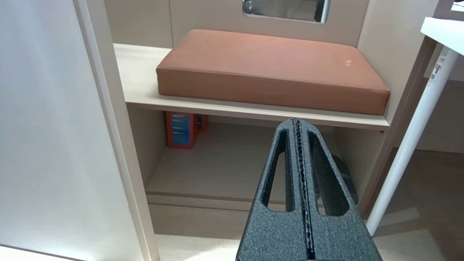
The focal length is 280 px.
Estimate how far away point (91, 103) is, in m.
0.508
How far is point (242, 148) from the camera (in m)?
1.232
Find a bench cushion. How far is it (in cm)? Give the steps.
Pixel: (224, 66)
Edges: (162, 60), (382, 80)
Size in pixels = √((382 − 162)² + (80 − 60)²) = 221 px
Real size ≈ 67.8 cm
Depth = focal length × real size / size in pixels = 280 × 67.8 / 221 = 85.9 cm
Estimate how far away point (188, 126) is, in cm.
112.6
